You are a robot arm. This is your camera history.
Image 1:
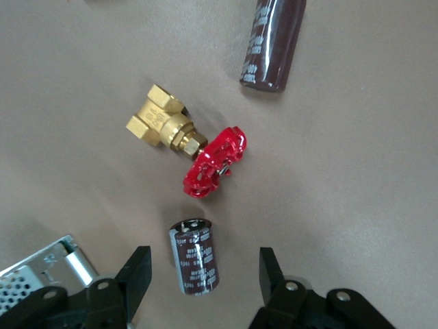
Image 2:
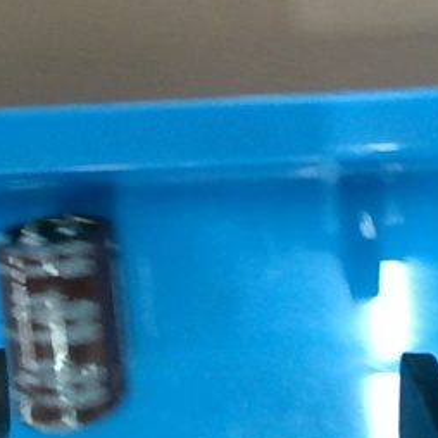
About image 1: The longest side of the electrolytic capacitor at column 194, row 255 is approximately 53mm.
